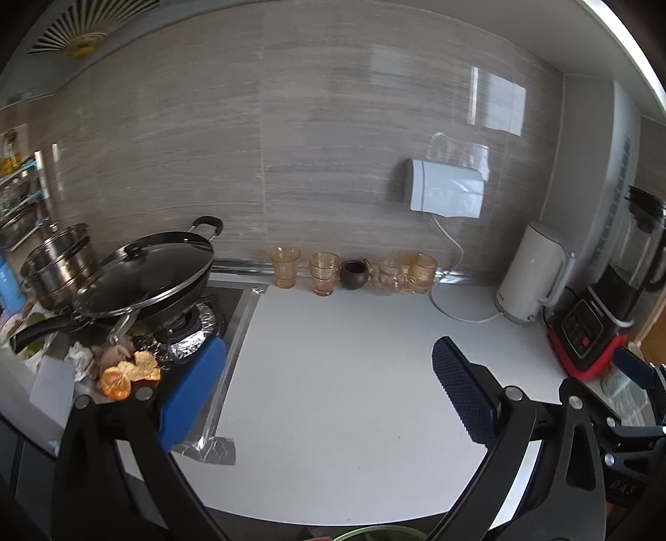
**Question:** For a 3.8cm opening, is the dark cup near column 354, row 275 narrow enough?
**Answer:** No

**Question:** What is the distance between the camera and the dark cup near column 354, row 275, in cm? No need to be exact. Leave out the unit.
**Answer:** 62

